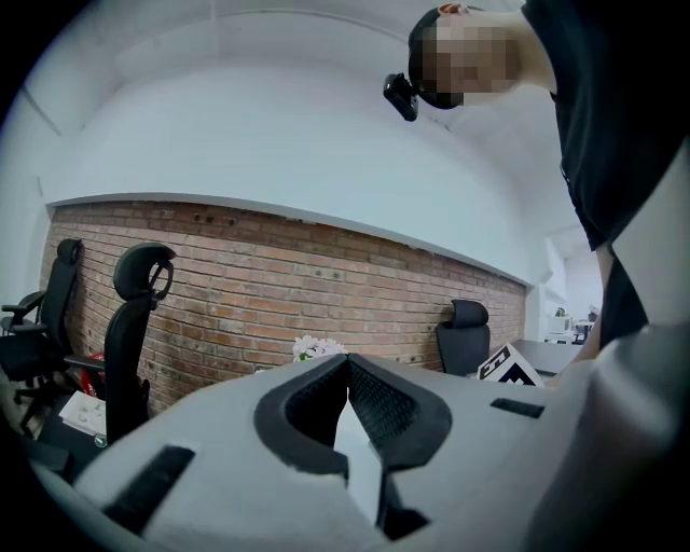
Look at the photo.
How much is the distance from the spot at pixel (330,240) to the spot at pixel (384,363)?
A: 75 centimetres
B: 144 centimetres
A
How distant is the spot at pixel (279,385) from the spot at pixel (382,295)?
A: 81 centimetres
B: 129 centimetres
A
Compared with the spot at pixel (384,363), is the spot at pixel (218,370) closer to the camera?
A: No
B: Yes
A
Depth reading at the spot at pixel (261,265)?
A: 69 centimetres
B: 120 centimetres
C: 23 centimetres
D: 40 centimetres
A
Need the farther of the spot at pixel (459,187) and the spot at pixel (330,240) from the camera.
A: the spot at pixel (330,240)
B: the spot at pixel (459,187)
B
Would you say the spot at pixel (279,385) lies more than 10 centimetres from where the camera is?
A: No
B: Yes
A
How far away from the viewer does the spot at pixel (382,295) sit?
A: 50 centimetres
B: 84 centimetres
B
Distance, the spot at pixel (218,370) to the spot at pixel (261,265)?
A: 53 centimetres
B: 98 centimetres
A
